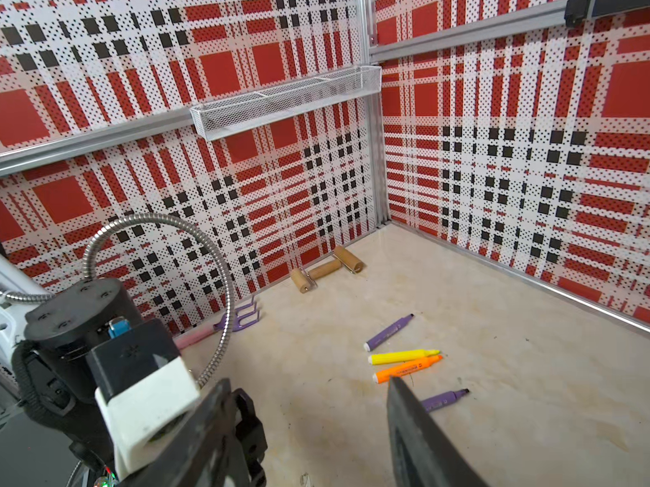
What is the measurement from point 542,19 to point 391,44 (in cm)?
31.9

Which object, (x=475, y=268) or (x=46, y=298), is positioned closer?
(x=46, y=298)

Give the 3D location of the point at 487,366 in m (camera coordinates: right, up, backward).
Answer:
(0.263, -0.187, -0.475)

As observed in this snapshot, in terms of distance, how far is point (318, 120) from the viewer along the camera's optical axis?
74.0 cm

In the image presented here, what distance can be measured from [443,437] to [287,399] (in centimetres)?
46.2

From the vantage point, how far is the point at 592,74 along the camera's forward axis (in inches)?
17.50

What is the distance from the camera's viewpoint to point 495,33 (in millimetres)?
494

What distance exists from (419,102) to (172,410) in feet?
2.508

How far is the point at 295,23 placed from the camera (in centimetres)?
62.6

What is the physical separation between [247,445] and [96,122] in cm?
58.4

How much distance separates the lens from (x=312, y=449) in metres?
0.409

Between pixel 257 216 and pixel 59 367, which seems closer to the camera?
pixel 59 367

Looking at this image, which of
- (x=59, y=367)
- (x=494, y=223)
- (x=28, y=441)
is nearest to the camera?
(x=59, y=367)

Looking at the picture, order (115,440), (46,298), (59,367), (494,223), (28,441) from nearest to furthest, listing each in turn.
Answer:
(115,440), (59,367), (46,298), (28,441), (494,223)

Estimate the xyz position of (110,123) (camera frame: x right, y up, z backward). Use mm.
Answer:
(-406, 211, -505)

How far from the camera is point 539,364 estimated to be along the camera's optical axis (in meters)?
0.464

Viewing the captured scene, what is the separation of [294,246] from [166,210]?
1.162 ft

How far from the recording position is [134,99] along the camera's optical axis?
1.681 ft

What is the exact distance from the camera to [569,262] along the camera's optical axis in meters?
0.589

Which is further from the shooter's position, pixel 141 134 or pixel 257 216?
pixel 257 216

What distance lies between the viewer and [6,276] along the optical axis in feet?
0.813

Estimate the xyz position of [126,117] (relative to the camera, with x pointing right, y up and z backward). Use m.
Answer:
(-0.381, 0.226, -0.515)

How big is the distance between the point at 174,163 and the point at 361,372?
0.545 meters
